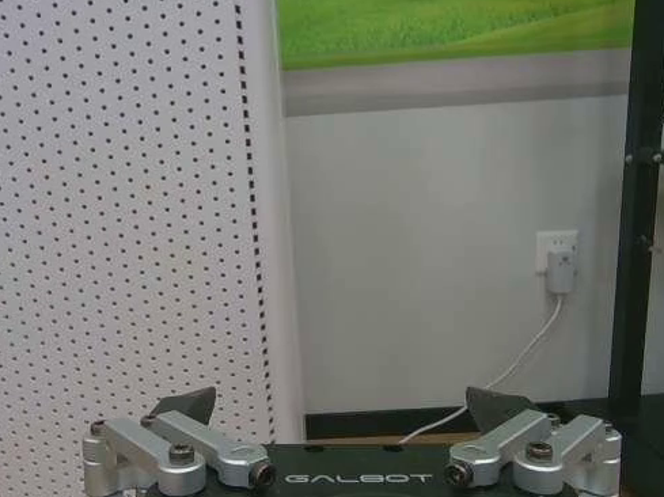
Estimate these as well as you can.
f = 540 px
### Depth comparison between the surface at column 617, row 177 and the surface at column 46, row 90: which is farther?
The surface at column 617, row 177

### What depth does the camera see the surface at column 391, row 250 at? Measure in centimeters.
108.4 centimetres

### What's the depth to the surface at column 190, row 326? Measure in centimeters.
56.0 centimetres

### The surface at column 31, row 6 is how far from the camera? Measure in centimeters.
50.0 centimetres

